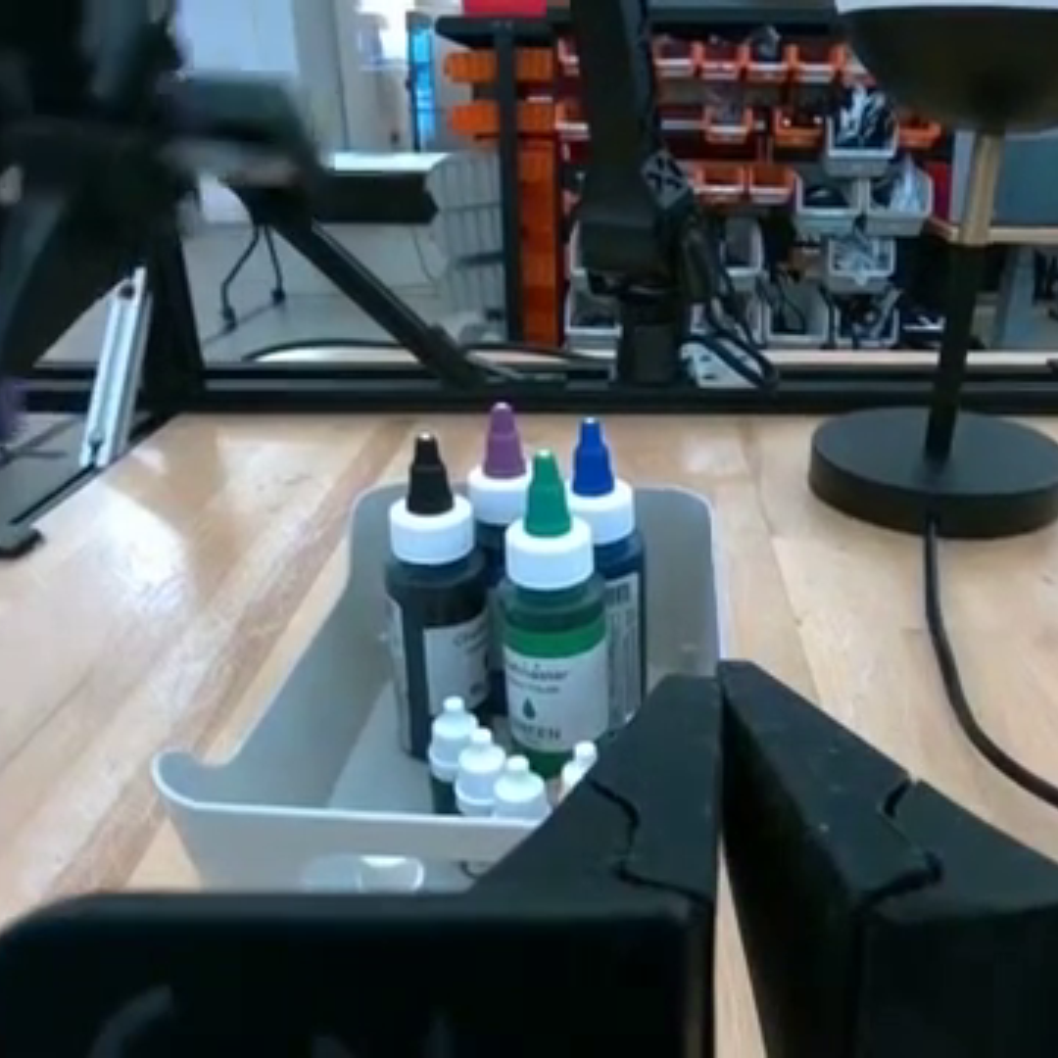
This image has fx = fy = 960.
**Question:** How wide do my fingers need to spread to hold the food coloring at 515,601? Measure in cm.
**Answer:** 3.4

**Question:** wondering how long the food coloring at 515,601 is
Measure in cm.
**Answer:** 9.9

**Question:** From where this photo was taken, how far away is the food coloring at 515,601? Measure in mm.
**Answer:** 299

